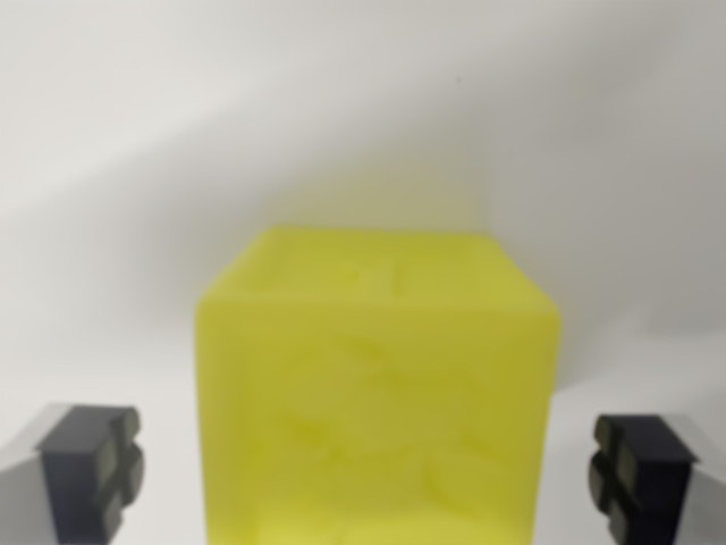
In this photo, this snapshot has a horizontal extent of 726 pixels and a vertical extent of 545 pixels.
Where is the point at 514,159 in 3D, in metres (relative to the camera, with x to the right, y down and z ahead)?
(0.032, -0.026, 0.130)

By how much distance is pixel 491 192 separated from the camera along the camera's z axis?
0.434ft

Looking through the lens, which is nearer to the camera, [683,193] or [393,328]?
[393,328]

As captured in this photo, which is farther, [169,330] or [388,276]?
[169,330]

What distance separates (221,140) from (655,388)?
4.81 inches

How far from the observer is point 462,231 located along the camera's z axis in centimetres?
13.5

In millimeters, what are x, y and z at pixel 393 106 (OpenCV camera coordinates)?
(5, -37, 127)

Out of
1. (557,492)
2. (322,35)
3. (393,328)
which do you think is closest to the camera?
(393,328)

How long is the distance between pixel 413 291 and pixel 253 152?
58 mm

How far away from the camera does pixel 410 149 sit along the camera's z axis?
0.129 m

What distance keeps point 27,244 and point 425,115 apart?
97mm

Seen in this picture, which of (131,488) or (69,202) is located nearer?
(131,488)

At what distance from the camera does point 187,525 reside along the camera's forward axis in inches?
6.24

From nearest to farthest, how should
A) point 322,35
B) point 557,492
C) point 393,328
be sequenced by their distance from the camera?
1. point 393,328
2. point 322,35
3. point 557,492

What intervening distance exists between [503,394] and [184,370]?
8.7cm

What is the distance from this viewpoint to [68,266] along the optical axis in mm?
137

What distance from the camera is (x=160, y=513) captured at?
0.158 metres

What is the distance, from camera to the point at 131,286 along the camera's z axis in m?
0.139

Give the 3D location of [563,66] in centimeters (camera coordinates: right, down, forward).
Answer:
(4.1, -4.5, 12.5)

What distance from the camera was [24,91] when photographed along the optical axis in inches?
4.95

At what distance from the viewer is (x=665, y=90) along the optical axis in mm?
126

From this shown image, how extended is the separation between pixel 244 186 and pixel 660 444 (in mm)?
97

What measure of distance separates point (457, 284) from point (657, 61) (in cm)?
7.2
